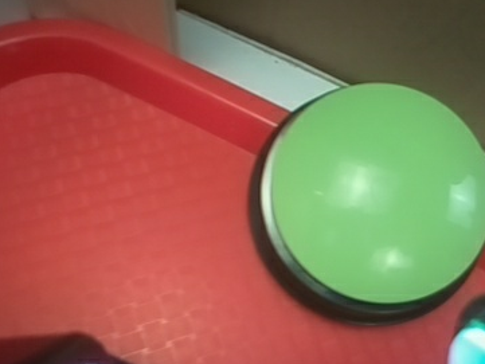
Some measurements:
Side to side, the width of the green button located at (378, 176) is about 7 cm.
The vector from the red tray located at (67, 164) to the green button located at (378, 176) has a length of 12 cm.
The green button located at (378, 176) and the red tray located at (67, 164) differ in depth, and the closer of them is the green button.
